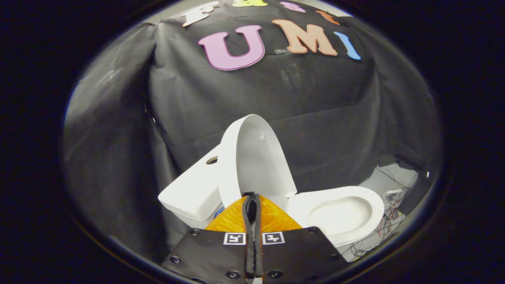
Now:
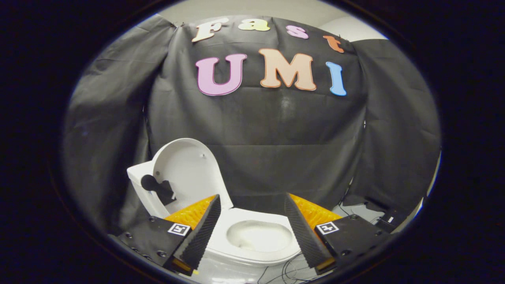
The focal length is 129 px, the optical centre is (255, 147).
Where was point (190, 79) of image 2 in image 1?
[197, 58]
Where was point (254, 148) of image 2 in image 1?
[298, 120]
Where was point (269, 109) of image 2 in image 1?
[302, 75]
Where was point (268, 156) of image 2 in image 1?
[314, 126]
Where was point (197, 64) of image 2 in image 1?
[200, 42]
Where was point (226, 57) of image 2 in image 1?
[236, 30]
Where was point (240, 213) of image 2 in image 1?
[310, 196]
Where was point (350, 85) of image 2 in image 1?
[359, 51]
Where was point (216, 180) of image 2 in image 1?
[281, 164]
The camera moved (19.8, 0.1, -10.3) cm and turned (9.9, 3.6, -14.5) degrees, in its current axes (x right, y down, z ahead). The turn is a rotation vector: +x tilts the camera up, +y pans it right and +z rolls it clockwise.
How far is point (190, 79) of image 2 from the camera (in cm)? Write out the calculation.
Match in image 1: (197, 58)
Lens distortion: too large to triangulate
Depth by eye ≈ 59.1 cm
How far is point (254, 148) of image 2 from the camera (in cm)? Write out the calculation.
Match in image 1: (298, 120)
Lens distortion: too large to triangulate
Depth by eye ≈ 73.2 cm
